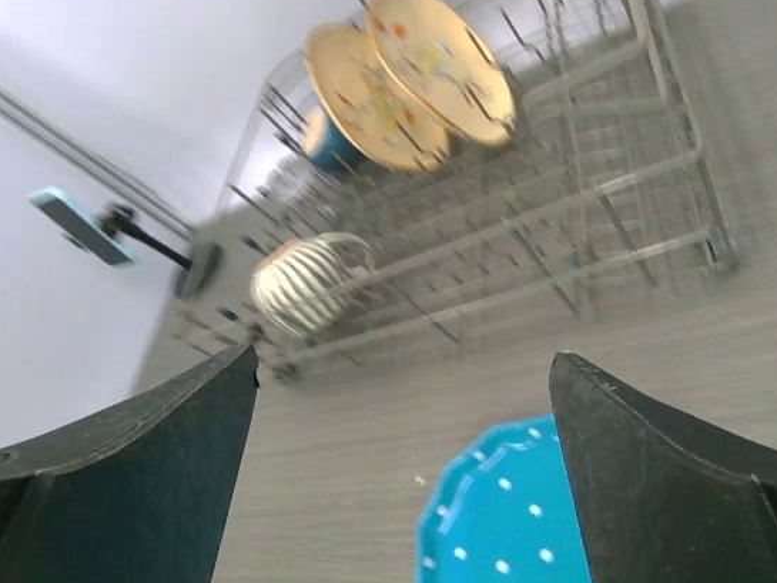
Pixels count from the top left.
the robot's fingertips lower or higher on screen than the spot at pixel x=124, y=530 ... higher
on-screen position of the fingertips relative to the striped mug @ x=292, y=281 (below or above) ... below
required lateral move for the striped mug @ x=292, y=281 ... left
